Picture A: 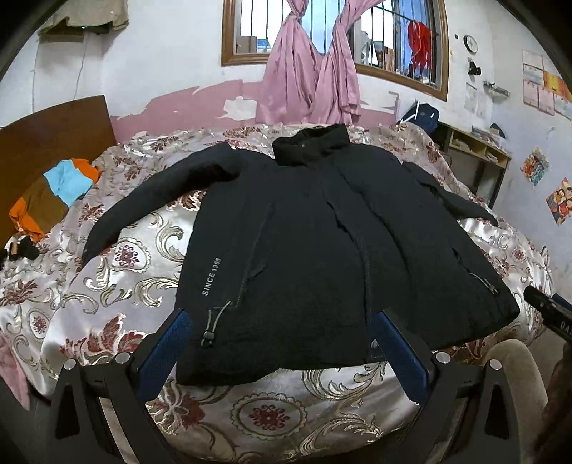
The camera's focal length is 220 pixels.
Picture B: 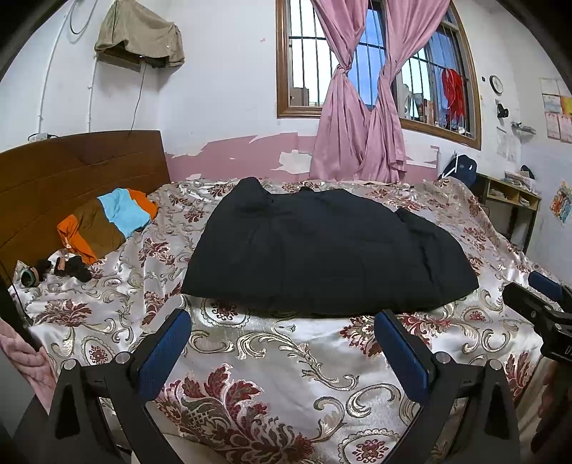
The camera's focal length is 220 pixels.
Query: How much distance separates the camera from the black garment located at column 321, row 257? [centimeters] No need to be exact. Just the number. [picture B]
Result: 32
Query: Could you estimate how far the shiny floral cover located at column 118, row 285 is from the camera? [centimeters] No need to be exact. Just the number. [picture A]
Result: 25
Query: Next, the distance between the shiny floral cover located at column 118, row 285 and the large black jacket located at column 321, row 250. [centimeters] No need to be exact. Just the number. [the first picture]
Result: 28
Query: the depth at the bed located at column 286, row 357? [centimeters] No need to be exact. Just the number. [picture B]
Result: 29
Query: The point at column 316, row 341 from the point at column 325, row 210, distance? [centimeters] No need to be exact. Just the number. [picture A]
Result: 22
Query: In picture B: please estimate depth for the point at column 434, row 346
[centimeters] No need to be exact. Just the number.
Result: 25
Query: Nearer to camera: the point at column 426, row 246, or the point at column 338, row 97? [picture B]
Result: point at column 426, row 246
